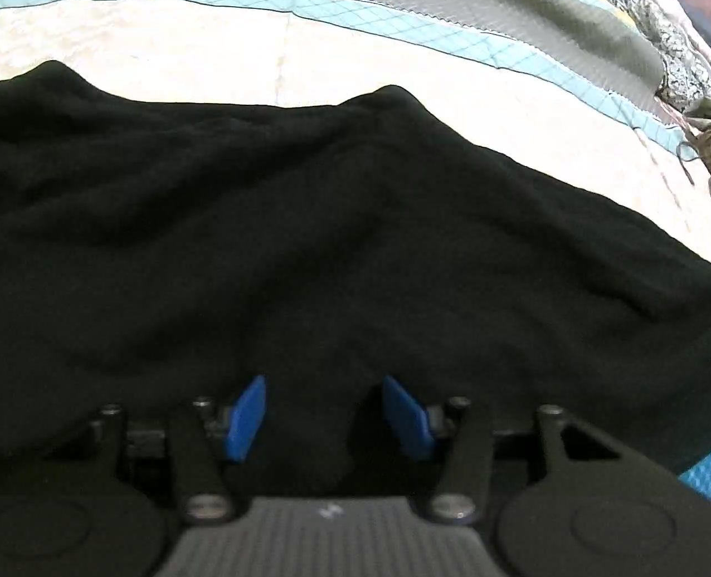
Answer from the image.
Pixel 204,149 lies at roughly 17.8 centimetres from the camera.
Out of pixel 196,25 and pixel 188,235, the one further from the camera is pixel 196,25.
Comparing pixel 254,197 and pixel 575,428, the smaller distance from the camera belongs to pixel 575,428.
The distance between the camera and pixel 613,54 comes out to 55.3 centimetres.
In camera coordinates, pixel 68,87 has a depth of 16.1 centimetres.
The real-world distance between pixel 196,25 and pixel 204,149 is approximately 19.9 centimetres.
